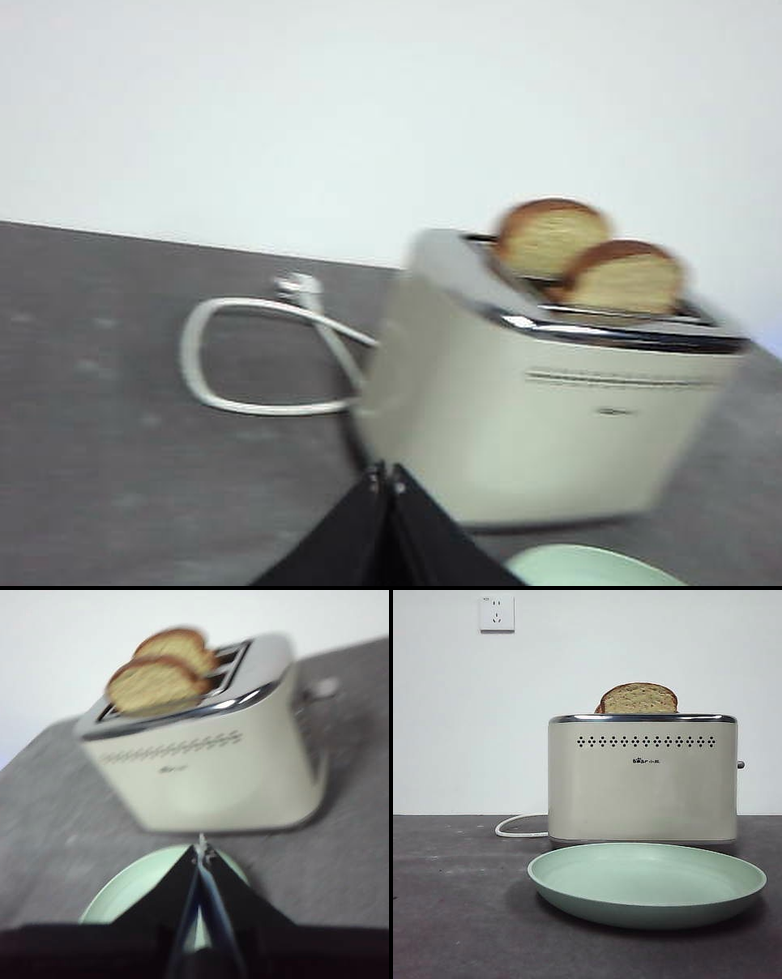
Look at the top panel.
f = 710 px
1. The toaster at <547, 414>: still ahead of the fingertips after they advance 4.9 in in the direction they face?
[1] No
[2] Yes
[2] Yes
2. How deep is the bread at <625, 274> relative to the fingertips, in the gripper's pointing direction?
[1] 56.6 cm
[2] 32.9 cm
[2] 32.9 cm
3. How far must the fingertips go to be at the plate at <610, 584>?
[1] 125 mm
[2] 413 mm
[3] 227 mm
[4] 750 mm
[2] 413 mm
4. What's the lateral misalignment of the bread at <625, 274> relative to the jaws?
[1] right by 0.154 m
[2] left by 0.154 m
[1] right by 0.154 m
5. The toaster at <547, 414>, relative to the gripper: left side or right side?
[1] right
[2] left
[1] right
